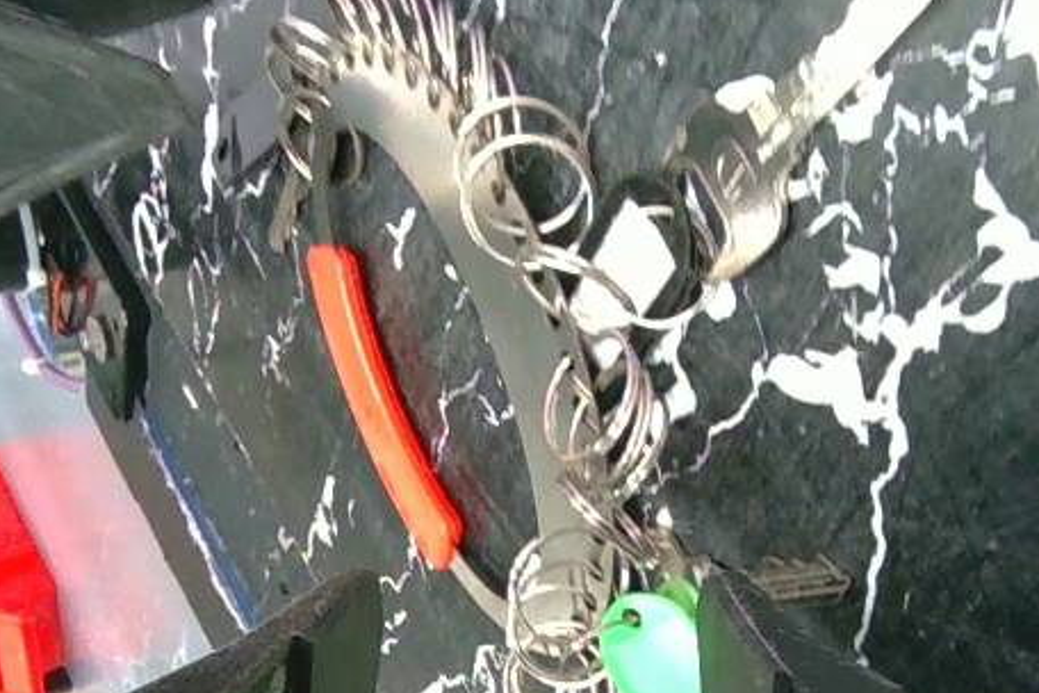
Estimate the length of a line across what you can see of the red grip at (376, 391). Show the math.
True span: about 8.2 cm
Opposite edges: (318, 247), (447, 566)
Span in the image = sqrt((447 - 318)^2 + (566 - 247)^2) = 344 px
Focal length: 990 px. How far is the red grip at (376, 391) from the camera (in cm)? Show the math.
Depth = focal length * true span / span in the image = 990 * 8.2 / 344 = 23.6 cm
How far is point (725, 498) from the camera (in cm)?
16.3
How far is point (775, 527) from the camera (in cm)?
15.6
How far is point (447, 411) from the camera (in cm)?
22.2
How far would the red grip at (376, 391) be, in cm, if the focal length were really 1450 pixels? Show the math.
Depth = focal length * true span / span in the image = 1450 * 8.2 / 344 = 34.6 cm
